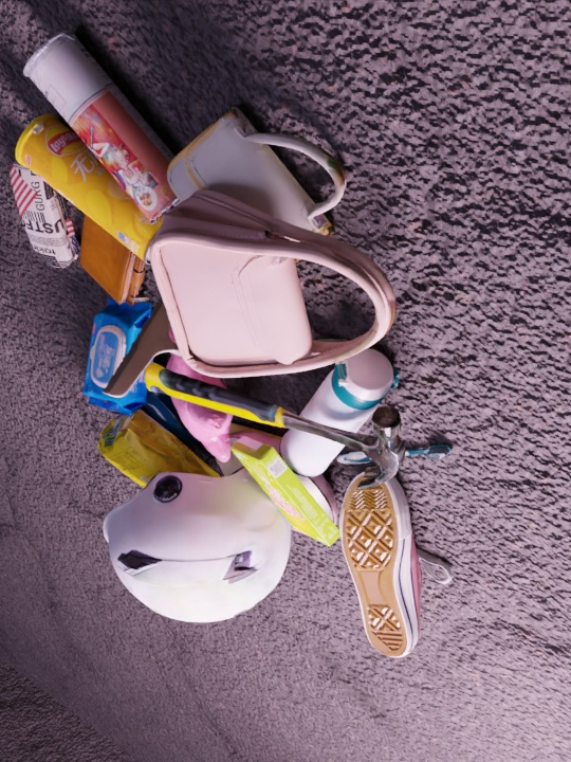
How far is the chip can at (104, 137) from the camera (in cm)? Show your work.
Edges: (41, 46), (173, 203)
Actual size across the view: about 22.3 cm
Size in the image = sqrt((173 - 41)^2 + (203 - 46)^2) = 205 px
Focal length: about 970 px
Depth = focal length * actual size / size in the image = 970 * 22.3 / 205 = 105.5 cm
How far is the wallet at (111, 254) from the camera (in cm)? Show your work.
Edges: (84, 215), (136, 297)
Actual size across the view: about 12.5 cm
Size in the image = sqrt((136 - 84)^2 + (297 - 215)^2) = 97 px
Depth = focal length * actual size / size in the image = 970 * 12.5 / 97 = 125.0 cm
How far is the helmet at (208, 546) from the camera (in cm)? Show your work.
Edges: (103, 534), (292, 534)
Actual size across the view: about 25.3 cm
Size in the image = 292 - 103 = 189 px
Depth = focal length * actual size / size in the image = 970 * 25.3 / 189 = 129.8 cm
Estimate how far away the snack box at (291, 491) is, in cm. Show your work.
Edges: (244, 435), (334, 544)
Actual size across the view: about 17.7 cm
Size in the image = sqrt((334 - 244)^2 + (544 - 435)^2) = 141 px
Depth = focal length * actual size / size in the image = 970 * 17.7 / 141 = 121.8 cm
